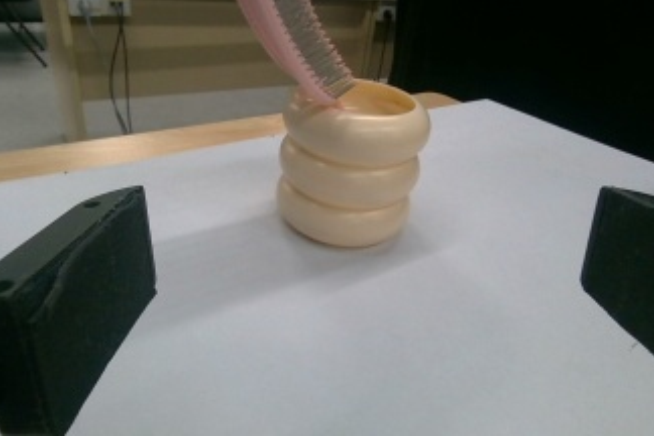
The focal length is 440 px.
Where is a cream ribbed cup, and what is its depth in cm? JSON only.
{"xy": [352, 146], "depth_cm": 27.3}
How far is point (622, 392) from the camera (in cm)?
23.6
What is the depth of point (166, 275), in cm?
27.4
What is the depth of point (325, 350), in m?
0.239
